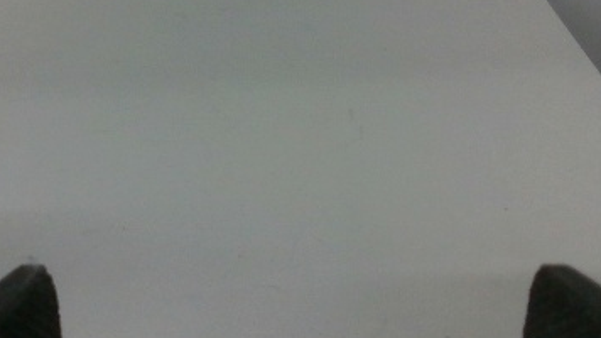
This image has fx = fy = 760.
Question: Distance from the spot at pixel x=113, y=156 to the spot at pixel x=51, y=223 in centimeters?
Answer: Just about 5.7 centimetres.

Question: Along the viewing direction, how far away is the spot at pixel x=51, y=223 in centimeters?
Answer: Roughly 35.5 centimetres from the viewpoint.

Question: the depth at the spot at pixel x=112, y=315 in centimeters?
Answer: Looks like 30.9 centimetres.

